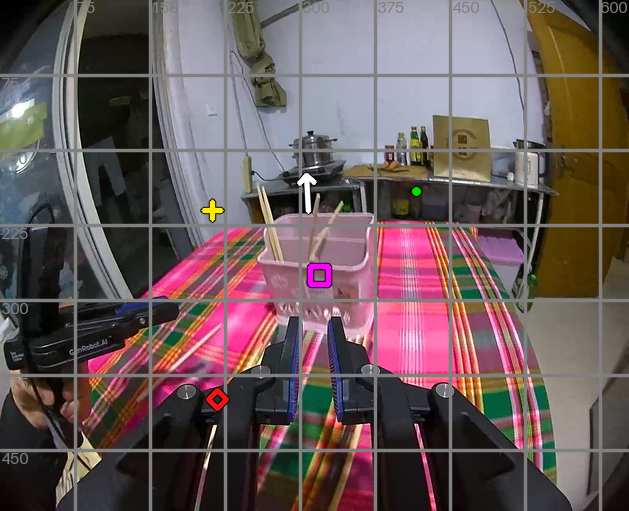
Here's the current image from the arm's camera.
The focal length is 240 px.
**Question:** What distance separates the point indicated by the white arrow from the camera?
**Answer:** roughly 126.9 cm

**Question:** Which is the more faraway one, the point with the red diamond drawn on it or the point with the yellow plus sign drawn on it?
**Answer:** the point with the yellow plus sign drawn on it

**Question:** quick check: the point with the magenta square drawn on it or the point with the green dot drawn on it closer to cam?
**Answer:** the point with the magenta square drawn on it

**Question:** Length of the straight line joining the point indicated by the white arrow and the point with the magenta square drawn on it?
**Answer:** roughly 110.2 cm

